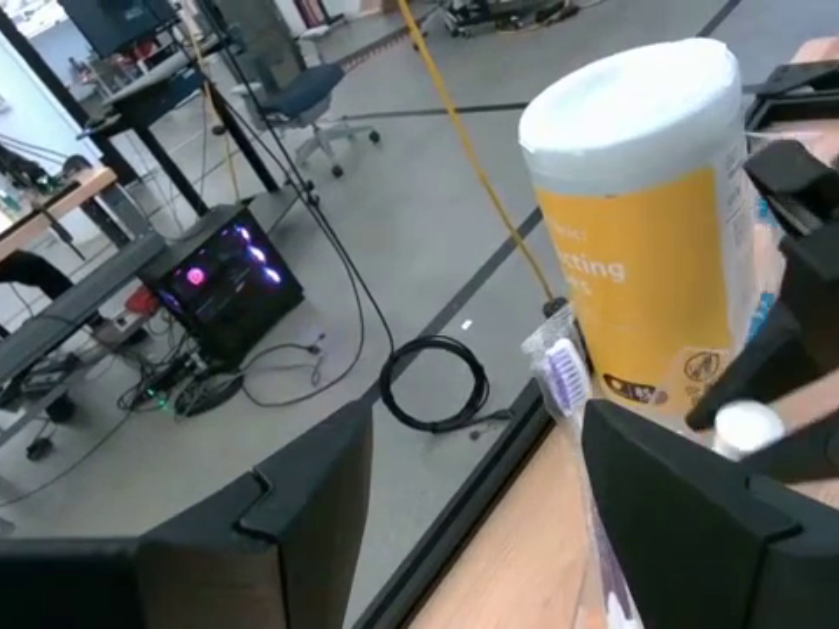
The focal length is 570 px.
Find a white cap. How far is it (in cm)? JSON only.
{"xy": [750, 428], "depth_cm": 20.3}
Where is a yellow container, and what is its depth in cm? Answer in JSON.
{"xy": [633, 128], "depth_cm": 25.0}
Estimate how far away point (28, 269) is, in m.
2.262
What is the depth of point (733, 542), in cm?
6.2
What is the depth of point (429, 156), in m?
3.089
